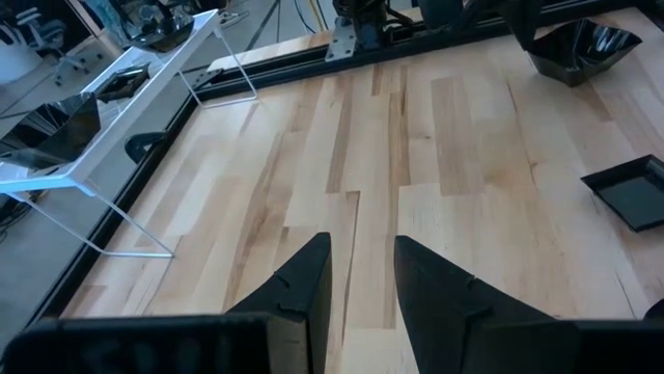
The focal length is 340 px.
### Distance from the end of the fingers to the angular black plate at pixel (628,186), please. Measure in centimetres. Return JSON.
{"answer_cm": 30.8}

